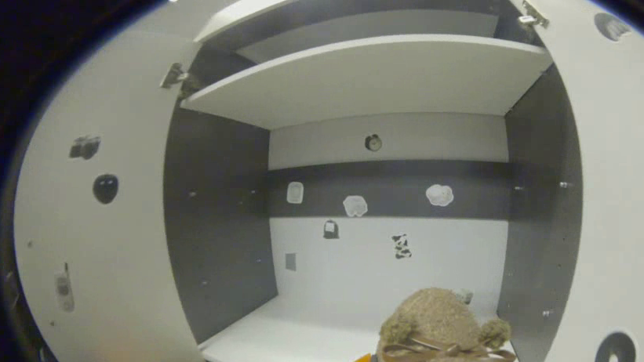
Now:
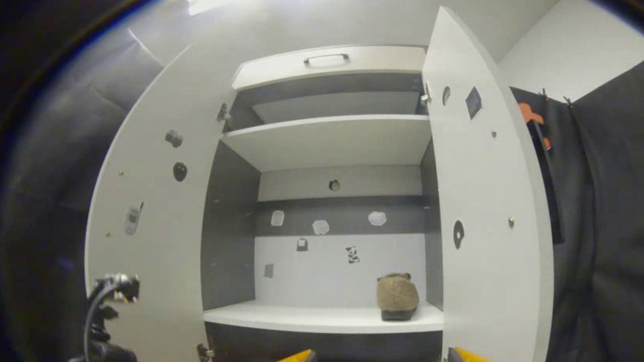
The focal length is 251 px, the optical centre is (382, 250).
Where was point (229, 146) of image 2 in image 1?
[200, 111]
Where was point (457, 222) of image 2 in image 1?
[622, 338]
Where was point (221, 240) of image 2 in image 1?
[210, 247]
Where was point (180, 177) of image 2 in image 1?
[107, 196]
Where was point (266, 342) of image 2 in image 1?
hidden
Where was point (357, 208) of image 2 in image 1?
[409, 178]
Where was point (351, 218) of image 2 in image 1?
[400, 193]
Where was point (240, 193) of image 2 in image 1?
[238, 164]
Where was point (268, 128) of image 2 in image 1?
[239, 72]
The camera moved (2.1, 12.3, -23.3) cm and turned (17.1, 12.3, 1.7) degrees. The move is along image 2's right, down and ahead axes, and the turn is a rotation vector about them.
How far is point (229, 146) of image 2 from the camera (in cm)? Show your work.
In image 1: (200, 111)
Lens distortion: too large to triangulate
Depth by eye: about 49.1 cm
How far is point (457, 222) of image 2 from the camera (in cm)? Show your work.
In image 1: (622, 338)
Lens distortion: too large to triangulate
Depth by eye: about 32.6 cm
